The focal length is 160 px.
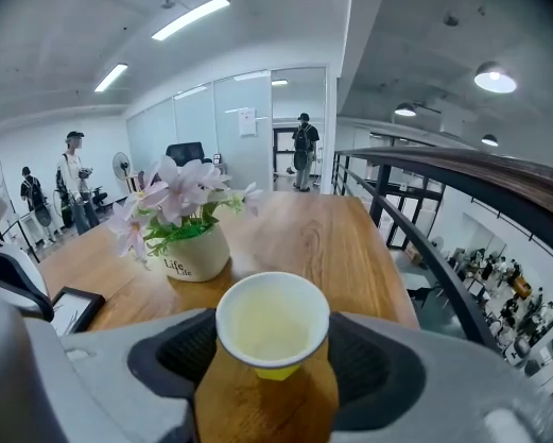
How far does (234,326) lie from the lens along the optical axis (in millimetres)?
88

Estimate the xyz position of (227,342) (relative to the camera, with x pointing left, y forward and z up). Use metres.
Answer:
(0.027, 0.073, -0.067)

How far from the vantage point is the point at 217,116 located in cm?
271.1

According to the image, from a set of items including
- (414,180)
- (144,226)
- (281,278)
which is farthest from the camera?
(414,180)

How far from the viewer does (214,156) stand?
2992mm

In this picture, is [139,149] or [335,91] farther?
[139,149]

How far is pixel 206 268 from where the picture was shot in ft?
0.758

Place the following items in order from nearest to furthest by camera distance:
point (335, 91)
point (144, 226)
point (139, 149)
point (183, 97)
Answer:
point (144, 226)
point (335, 91)
point (183, 97)
point (139, 149)

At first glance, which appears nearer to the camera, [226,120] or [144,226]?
[144,226]

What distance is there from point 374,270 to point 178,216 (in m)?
0.311

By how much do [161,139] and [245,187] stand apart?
2466 mm

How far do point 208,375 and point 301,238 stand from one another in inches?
11.72

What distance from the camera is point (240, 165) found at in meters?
3.018

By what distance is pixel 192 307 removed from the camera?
0.625 ft

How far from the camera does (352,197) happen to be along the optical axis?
644 millimetres

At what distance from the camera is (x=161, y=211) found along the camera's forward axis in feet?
0.487

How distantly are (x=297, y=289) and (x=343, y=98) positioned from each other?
12.999 ft

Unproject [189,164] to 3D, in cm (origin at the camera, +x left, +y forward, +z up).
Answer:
(10.4, 17.4, 7.1)

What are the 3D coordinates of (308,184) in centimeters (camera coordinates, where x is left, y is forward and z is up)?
(-74.7, 371.4, 87.5)

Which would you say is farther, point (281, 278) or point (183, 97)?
point (183, 97)

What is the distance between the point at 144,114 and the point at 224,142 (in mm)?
2574

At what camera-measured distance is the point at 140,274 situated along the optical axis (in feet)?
0.790

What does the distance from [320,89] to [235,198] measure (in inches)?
131.92
